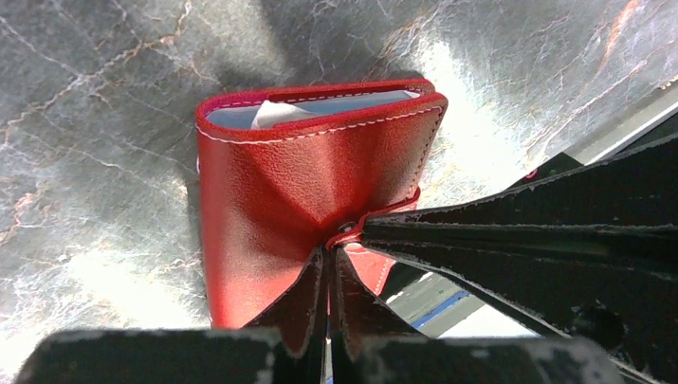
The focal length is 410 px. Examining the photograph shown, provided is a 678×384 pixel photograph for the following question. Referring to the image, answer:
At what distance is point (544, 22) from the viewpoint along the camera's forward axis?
145 mm

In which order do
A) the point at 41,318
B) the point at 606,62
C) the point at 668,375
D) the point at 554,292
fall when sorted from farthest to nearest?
the point at 606,62 > the point at 41,318 > the point at 554,292 > the point at 668,375

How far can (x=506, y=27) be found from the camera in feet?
0.45

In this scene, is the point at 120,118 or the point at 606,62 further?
the point at 606,62

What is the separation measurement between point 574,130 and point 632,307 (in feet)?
0.54

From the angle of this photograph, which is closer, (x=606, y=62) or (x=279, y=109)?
(x=279, y=109)

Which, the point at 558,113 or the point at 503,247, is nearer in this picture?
the point at 503,247

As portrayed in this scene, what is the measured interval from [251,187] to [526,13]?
108mm

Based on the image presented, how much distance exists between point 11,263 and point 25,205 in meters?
0.02

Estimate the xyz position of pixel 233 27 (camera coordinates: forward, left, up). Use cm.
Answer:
(9.5, 2.4, 3.8)

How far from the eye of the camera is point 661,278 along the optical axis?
6.9 cm

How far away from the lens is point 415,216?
12.2 cm

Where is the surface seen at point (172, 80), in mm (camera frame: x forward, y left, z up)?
(96, 39, 26)

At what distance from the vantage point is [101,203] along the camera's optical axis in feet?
0.36

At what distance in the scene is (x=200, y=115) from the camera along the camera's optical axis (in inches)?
3.82

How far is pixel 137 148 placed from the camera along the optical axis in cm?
10.3

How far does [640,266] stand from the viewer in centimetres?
7.4

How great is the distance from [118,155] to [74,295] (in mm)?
55

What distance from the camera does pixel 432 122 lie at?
0.413 ft

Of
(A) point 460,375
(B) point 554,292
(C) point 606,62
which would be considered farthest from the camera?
(C) point 606,62

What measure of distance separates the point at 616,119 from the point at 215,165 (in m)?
0.23

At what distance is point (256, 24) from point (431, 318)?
0.809 feet

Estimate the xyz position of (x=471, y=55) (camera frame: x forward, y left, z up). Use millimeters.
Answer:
(139, -44, 46)
